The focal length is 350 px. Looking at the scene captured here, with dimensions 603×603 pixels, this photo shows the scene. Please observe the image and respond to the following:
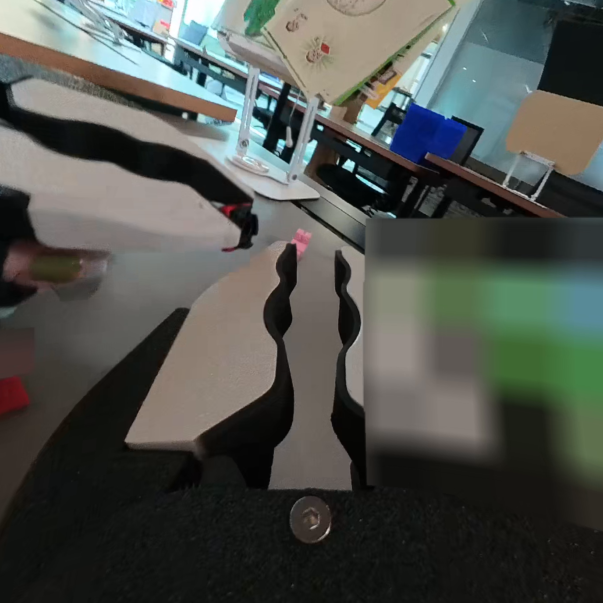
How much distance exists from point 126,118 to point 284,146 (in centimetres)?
261.7

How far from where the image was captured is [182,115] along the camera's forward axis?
0.721 metres

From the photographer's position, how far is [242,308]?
0.094 m

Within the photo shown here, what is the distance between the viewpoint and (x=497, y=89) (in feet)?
10.440

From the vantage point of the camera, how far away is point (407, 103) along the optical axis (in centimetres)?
364.7

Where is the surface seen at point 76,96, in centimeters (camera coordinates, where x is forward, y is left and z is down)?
(12.9, 8.4, -7.7)

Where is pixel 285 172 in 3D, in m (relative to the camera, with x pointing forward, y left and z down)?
(0.641, 0.030, -0.247)

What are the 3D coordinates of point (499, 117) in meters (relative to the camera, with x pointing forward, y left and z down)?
(3.216, -1.929, -1.813)

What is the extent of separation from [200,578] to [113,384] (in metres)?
0.043

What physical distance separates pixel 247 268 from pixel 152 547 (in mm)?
74

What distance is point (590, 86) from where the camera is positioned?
3.725 feet

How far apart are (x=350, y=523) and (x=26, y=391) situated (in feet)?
0.543

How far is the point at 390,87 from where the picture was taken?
0.392 m

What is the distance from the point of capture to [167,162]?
0.414ft

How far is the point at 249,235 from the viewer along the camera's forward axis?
131 millimetres

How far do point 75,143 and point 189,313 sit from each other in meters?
0.082

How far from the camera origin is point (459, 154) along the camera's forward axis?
2.348 m
